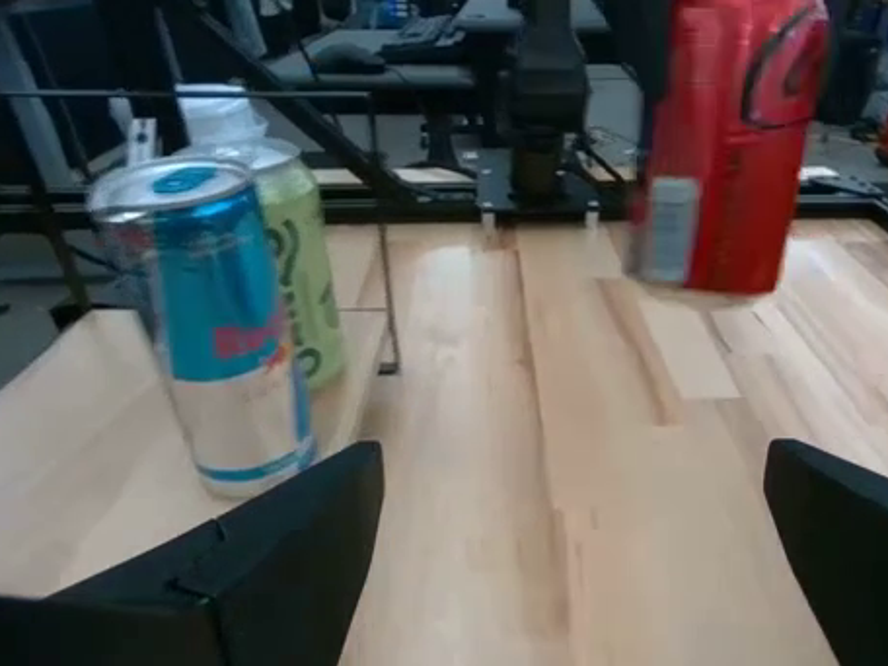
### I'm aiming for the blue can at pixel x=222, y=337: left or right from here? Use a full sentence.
In the photo, the blue can at pixel x=222, y=337 is found to the left of the gripper.

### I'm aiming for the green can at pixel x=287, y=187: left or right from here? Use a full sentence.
In the photo, the green can at pixel x=287, y=187 is found to the left of the gripper.

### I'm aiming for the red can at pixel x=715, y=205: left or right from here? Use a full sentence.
In the photo, the red can at pixel x=715, y=205 is found to the right of the gripper.

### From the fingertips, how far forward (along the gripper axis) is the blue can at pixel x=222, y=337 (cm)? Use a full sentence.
Moving straight along its axis, the tool tip reaches the level of the blue can at pixel x=222, y=337 after 12.0 cm.

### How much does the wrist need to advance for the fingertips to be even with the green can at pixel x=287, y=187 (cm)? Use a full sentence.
The forward distance from the fingertips along the tool axis to the green can at pixel x=287, y=187 is 18.9 cm.

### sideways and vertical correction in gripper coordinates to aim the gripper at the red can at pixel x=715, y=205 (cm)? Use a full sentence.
To center the red can at pixel x=715, y=205 on the tool axis, the gripper moves 6.2 cm to the right and 2.5 cm up.

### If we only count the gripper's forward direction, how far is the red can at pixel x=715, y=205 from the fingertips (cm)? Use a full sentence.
The red can at pixel x=715, y=205 lies ahead of the gripper tips, along the gripper axis, by 14.6 cm.

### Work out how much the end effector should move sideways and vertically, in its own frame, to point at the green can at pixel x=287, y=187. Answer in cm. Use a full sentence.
The alignment correction needed for the green can at pixel x=287, y=187 in the gripper's frame is 11.5 cm to the left and 2.7 cm up.

